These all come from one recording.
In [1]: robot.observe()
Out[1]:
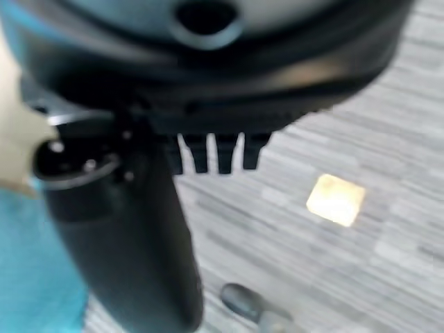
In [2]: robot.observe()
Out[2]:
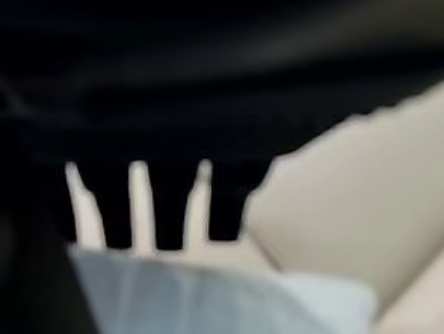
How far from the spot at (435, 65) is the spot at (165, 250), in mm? My estimate is 85 mm.
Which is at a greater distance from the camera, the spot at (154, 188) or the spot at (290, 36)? The spot at (154, 188), I'd say.
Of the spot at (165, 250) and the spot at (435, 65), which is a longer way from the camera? The spot at (165, 250) is further.
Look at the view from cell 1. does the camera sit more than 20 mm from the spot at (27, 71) Yes
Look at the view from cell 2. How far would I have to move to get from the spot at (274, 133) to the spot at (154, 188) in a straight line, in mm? Close to 46 mm.
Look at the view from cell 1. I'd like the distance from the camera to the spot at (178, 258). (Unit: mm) Somewhere near 83 mm.
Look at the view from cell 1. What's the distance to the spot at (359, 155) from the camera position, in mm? 578 mm or so.
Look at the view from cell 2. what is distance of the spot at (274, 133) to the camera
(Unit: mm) Close to 73 mm.
